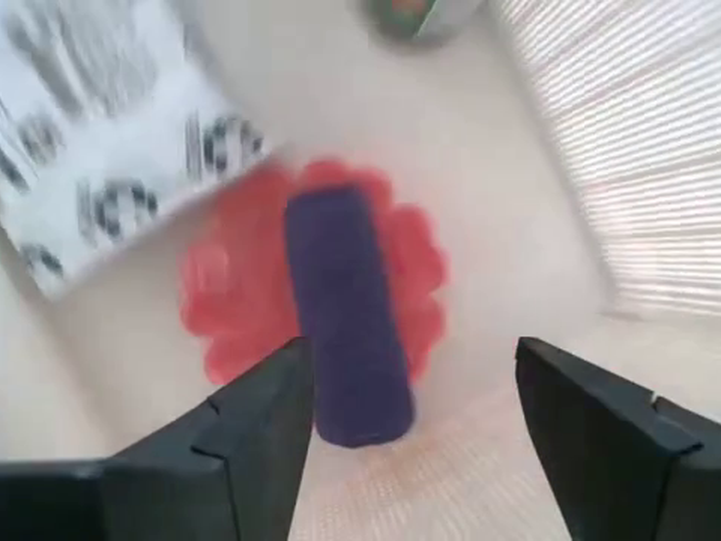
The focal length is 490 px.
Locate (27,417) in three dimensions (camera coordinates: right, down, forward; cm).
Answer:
(-13.1, 5.8, 19.6)

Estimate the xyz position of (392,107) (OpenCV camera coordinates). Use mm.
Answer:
(17, -85, 255)

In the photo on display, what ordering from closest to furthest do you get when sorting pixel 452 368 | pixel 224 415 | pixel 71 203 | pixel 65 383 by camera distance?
pixel 224 415 < pixel 71 203 < pixel 65 383 < pixel 452 368

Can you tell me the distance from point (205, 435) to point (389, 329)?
0.157 meters

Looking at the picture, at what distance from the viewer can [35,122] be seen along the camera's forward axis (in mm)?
194

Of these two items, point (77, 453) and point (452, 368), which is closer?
point (77, 453)

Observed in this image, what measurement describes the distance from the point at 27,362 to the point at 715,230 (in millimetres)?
289

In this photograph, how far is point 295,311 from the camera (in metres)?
0.233

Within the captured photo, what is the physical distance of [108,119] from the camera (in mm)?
193

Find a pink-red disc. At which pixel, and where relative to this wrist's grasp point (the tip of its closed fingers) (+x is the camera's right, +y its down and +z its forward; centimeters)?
(224, 286), offset (-7.7, -1.1, 12.1)

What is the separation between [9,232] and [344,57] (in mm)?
172

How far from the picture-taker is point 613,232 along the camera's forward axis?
0.250m

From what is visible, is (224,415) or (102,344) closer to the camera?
(224,415)

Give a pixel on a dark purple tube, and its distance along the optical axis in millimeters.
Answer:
[344,313], 213 millimeters

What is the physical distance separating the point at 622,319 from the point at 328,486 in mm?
176

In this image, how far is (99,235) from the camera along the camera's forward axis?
197 mm

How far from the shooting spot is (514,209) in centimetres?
26.3

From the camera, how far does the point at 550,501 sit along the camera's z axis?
165 mm

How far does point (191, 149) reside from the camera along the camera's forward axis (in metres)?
0.195
